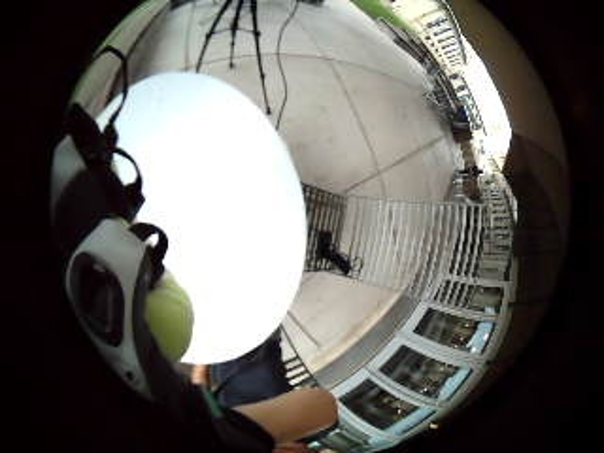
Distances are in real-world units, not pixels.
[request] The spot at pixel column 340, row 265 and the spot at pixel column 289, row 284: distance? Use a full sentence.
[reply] The vector from the spot at pixel column 340, row 265 to the spot at pixel column 289, row 284 has a length of 21.5 inches.
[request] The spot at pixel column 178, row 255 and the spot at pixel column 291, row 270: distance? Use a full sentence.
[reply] The vector from the spot at pixel column 178, row 255 to the spot at pixel column 291, row 270 has a length of 9.1 inches.
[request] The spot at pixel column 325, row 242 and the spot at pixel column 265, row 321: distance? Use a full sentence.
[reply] The vector from the spot at pixel column 325, row 242 to the spot at pixel column 265, row 321 has a length of 24.1 inches.
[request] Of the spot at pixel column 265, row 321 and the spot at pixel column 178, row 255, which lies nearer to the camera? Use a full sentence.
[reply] Between the spot at pixel column 265, row 321 and the spot at pixel column 178, row 255, the one that comes first in depth is the spot at pixel column 178, row 255.
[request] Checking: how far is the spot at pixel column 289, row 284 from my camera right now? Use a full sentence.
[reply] The spot at pixel column 289, row 284 sits 11.7 inches from the camera.
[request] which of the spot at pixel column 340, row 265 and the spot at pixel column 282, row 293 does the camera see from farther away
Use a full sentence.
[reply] From the camera's viewpoint, the farther of the spot at pixel column 340, row 265 and the spot at pixel column 282, row 293 is the spot at pixel column 340, row 265.
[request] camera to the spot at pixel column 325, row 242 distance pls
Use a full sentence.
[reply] Measured from the camera, the spot at pixel column 325, row 242 is 33.3 inches away.
